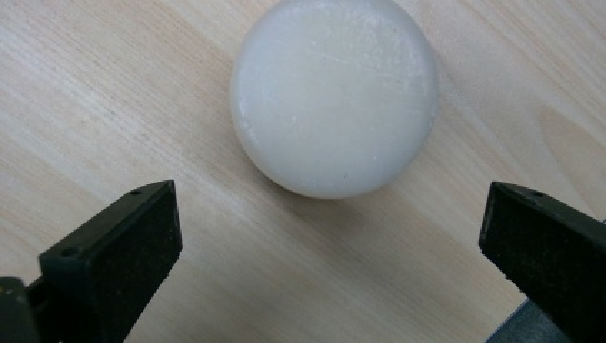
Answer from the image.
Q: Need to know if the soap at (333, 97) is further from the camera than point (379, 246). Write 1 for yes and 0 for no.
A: 0
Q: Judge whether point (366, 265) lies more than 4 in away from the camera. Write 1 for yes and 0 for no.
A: 1
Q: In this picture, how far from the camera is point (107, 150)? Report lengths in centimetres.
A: Point (107, 150) sits about 13.3 cm away.
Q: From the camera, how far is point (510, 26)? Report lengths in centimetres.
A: Around 12.6 cm.
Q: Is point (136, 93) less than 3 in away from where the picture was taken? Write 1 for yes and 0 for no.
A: 0
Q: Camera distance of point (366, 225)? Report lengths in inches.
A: I'd say 5.6 in.
